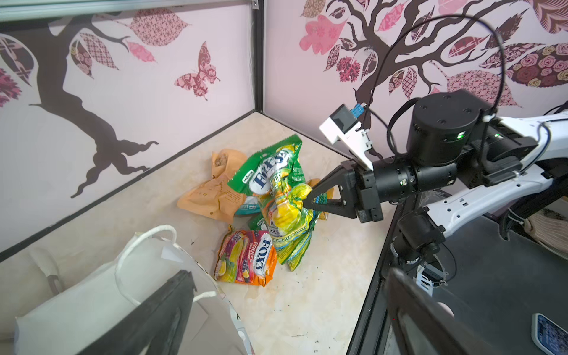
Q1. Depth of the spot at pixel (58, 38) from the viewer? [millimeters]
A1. 413 mm

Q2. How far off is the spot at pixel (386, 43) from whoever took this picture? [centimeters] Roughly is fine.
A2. 58 cm

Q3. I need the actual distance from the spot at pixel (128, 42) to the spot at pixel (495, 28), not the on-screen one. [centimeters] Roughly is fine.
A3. 88 cm

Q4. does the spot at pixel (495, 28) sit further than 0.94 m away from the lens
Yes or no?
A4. No

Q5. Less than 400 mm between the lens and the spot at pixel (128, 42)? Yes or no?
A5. No

